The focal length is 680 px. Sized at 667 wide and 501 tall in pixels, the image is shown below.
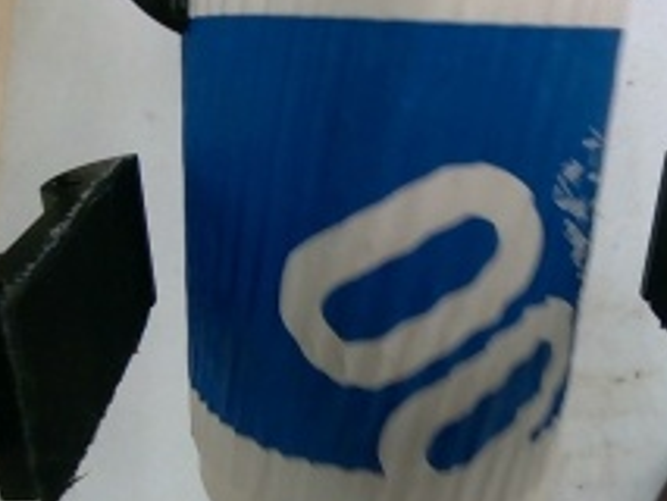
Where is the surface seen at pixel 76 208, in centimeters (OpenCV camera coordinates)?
(-3.1, -0.5, 8.4)

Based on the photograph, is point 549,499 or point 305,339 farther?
point 549,499

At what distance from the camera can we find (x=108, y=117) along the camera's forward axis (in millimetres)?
217

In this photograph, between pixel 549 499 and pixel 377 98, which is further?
pixel 549 499

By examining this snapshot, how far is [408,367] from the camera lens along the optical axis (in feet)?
0.252

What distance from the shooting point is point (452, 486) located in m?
0.085

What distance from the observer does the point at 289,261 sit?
0.074m

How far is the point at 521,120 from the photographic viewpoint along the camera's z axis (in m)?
0.067

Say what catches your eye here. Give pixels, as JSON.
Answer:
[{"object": "blue band", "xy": [402, 280]}]

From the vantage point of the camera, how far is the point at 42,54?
219 mm

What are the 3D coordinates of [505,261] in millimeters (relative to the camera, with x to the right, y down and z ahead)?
(19, 1, 73)

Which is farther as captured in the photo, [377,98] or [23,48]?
[23,48]

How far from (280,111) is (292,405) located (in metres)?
0.035

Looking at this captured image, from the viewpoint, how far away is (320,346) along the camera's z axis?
77 mm

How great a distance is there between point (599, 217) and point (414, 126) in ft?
0.625

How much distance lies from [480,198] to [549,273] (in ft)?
0.049

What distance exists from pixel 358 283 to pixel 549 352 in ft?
0.089

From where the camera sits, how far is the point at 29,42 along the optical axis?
219 mm
